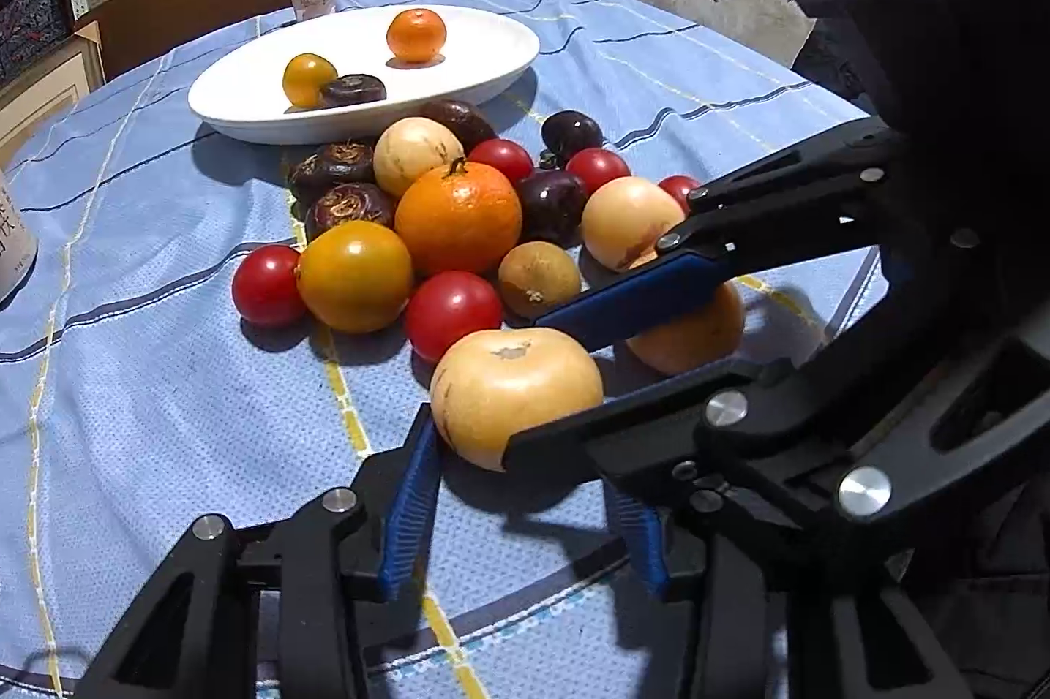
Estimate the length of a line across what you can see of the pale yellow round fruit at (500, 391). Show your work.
Physical size ~ 4.0 cm
Edges: (440, 433), (575, 340)
Size in the image = sqrt((575 - 440)**2 + (433 - 340)**2) = 164 px
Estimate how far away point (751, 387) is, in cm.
6.7
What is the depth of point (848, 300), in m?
0.166
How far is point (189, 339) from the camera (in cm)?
14.0
